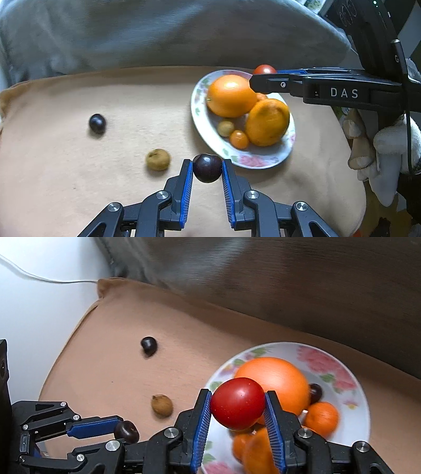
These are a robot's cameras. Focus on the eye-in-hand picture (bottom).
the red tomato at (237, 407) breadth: 3 cm
